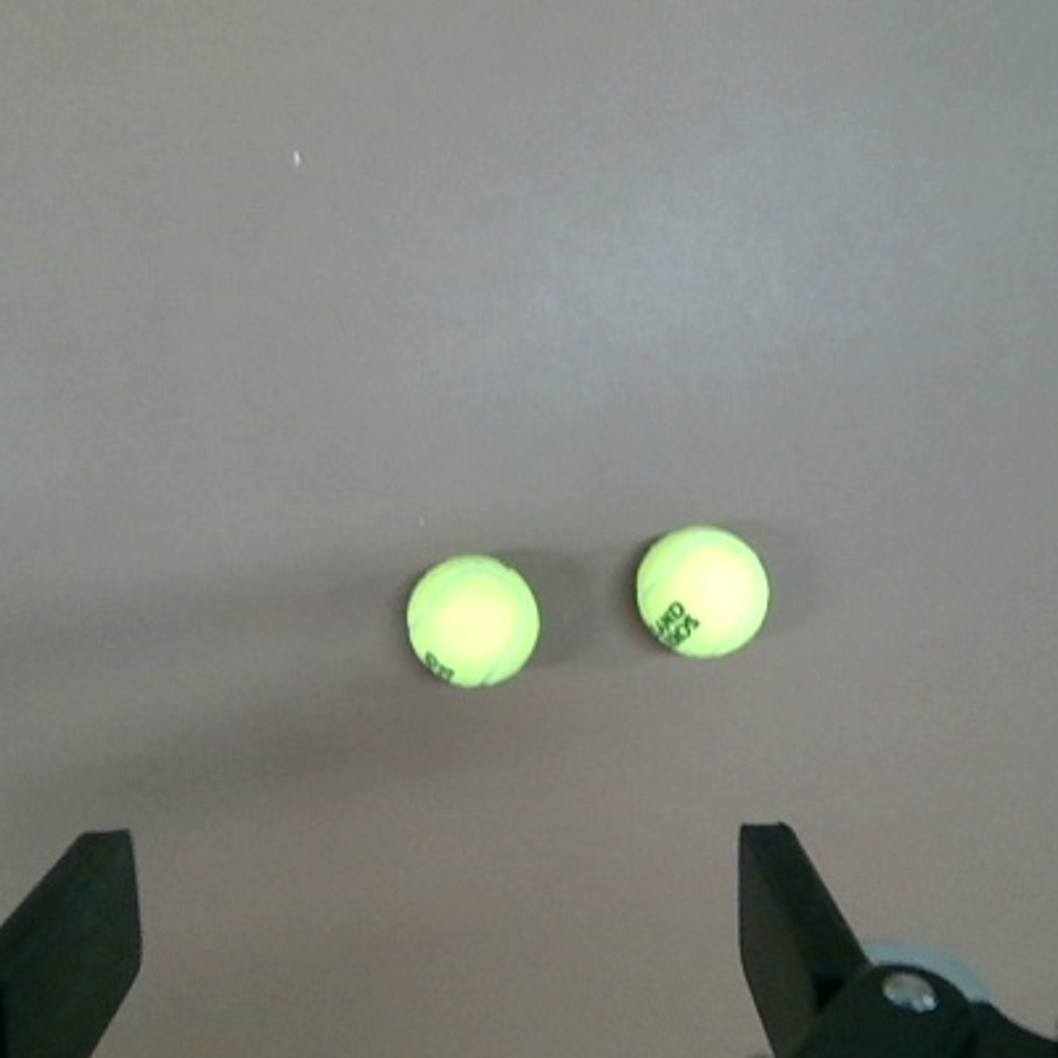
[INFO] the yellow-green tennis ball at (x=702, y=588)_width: 0.07 m.
